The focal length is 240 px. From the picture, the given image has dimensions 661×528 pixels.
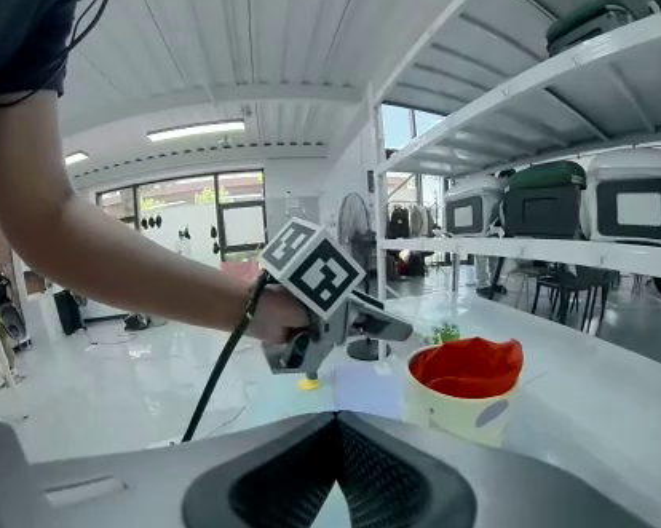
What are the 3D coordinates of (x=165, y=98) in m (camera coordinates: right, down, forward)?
(-1.834, -1.894, 2.178)

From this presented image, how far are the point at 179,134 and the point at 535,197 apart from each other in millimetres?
3402

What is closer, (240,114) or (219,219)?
(240,114)

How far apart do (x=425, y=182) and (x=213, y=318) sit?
215.09 inches

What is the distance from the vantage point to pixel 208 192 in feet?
14.041

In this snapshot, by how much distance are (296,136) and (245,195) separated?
1.405 metres

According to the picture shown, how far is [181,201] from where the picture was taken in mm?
4184

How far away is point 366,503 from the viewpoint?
0.067 meters

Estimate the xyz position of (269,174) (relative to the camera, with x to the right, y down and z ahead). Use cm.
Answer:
(-110.5, -162.2, 424.1)

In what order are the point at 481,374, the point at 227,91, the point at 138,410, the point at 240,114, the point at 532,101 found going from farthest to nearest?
the point at 240,114, the point at 227,91, the point at 138,410, the point at 532,101, the point at 481,374

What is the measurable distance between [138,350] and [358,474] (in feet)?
11.341

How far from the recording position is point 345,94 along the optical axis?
2.653 m

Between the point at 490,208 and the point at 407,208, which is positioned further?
the point at 407,208

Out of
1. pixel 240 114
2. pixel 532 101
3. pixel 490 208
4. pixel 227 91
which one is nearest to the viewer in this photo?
pixel 532 101

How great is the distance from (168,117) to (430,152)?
11.232 feet

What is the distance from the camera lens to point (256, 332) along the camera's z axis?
249mm

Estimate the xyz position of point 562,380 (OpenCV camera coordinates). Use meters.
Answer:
(0.667, 0.314, 0.465)

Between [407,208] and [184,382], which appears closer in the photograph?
[184,382]

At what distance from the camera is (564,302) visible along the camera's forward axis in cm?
130.2

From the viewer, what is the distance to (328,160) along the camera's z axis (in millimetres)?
4447

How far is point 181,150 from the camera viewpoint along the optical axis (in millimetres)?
3839

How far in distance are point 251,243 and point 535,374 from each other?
4478 mm

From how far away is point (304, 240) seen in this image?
22.9 centimetres
